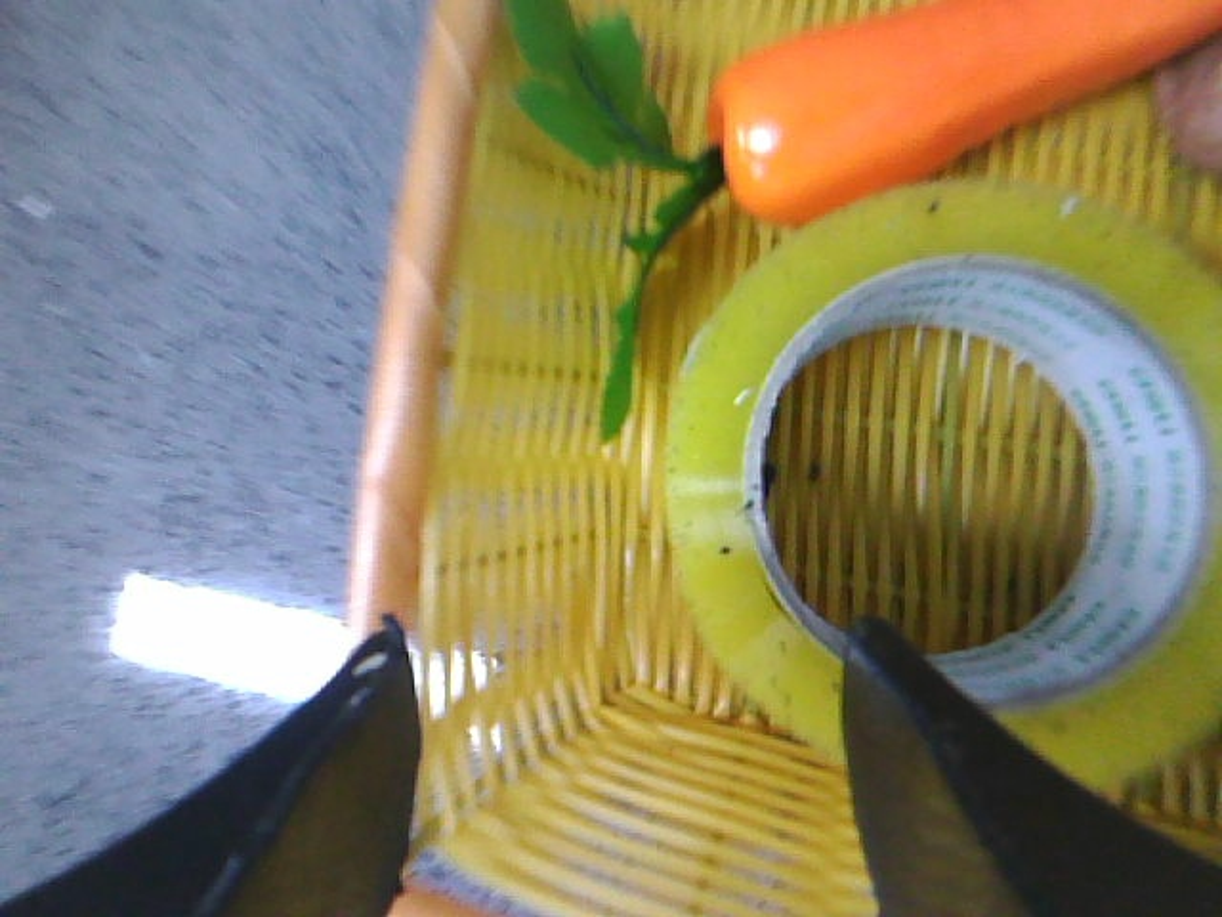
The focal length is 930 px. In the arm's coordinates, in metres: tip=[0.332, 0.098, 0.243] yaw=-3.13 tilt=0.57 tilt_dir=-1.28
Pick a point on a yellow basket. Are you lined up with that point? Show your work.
Yellow basket: at (604, 778)
Going straight down, the gripper lands at: (701, 654)
Error right in the image ≈ -0.019 m
Error up in the image ≈ -0.024 m
Image right, in the arm's axes = (cos(yaw), sin(yaw)) = (cos(-3.13), sin(-3.13)) = (-1.000, -0.012)
Image up, in the arm's axes = (-sin(yaw), cos(yaw)) = (0.012, -1.000)
Move = error right · image right + error up · image up = -0.019 · (-1.000, -0.012) + (-0.024) · (0.012, -1.000) = (0.019, 0.024) m
Goal = tip + move = (0.332, 0.098) + (0.019, 0.024) = (0.351, 0.122) m
Length of the move = √(0.019² + 0.024²) = 0.031 m
Lined up (within 0.02 m)? 0.031 ≥ 0.02, so no
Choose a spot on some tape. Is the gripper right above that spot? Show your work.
Tape: at (1110, 682)
Going straight down, the gripper lands at: (701, 654)
Error right in the image ≈ 0.078 m
Error up in the image ≈ -0.006 m
Image right, in the arm's axes = (cos(yaw), sin(yaw)) = (cos(-3.13), sin(-3.13)) = (-1.000, -0.012)
Image up, in the arm's axes = (-sin(yaw), cos(yaw)) = (0.012, -1.000)
Move = error right · image right + error up · image up = 0.078 · (-1.000, -0.012) + (-0.006) · (0.012, -1.000) = (-0.078, 0.005) m
Goal = tip + move = (0.332, 0.098) + (-0.078, 0.005) = (0.254, 0.103) m
Length of the move = √((-0.078)² + 0.005²) = 0.078 m
Lined up (within 0.02 m)? 0.078 ≥ 0.02, so no
